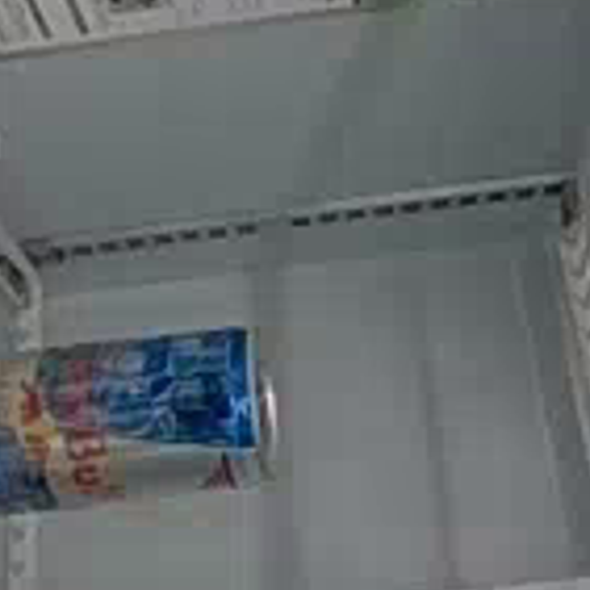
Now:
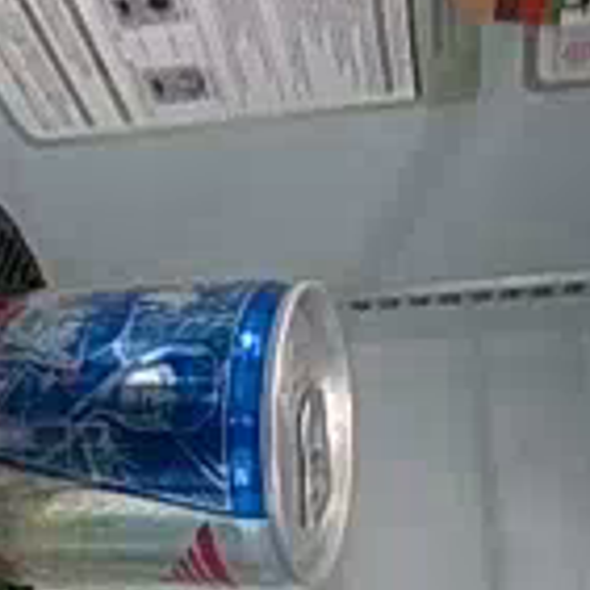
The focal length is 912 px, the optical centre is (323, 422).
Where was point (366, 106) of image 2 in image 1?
[310, 14]
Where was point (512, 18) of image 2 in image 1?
out of view
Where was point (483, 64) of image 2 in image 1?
out of view
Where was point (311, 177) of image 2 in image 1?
[257, 88]
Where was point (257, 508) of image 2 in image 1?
moved
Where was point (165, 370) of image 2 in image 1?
moved
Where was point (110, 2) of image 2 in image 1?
out of view
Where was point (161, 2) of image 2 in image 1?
out of view
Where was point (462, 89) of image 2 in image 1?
out of view
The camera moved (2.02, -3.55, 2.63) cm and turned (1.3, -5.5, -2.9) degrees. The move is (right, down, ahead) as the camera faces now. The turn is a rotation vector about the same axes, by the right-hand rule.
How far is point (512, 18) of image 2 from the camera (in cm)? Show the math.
Match in image 1: out of view, so can't triangulate
Estimated depth ≈ 27.3 cm
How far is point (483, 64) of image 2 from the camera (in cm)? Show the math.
Match in image 1: out of view, so can't triangulate
Estimated depth ≈ 29.6 cm
